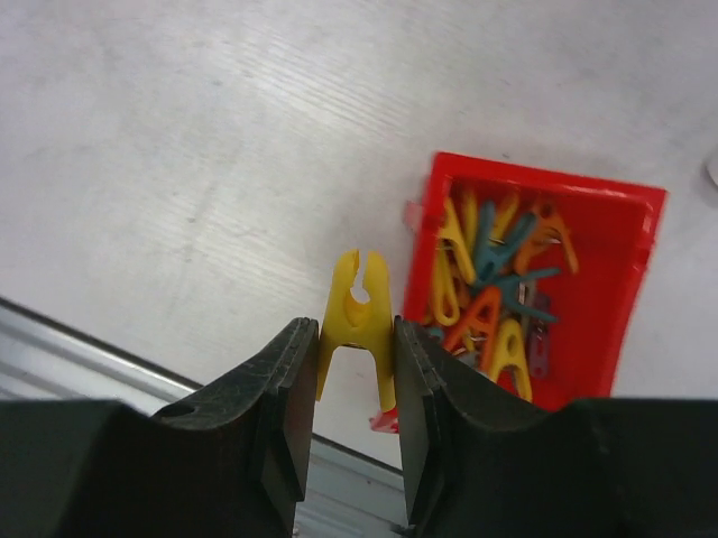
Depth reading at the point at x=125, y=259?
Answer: 0.298 metres.
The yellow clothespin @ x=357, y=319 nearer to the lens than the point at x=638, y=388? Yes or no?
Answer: Yes.
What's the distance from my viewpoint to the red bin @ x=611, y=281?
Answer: 0.235 metres.
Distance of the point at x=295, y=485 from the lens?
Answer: 0.099 metres.
